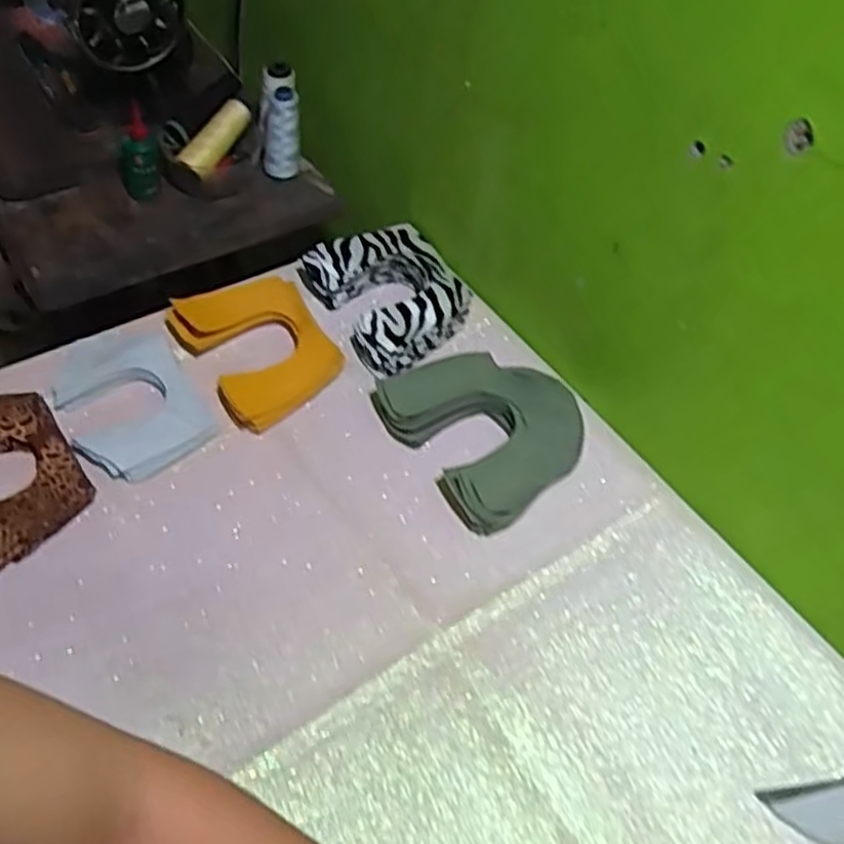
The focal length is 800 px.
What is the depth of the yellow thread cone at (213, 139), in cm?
96.1
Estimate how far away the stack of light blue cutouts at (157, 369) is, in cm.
74.6
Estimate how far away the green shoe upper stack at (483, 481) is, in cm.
74.3
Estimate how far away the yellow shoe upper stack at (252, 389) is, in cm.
78.5
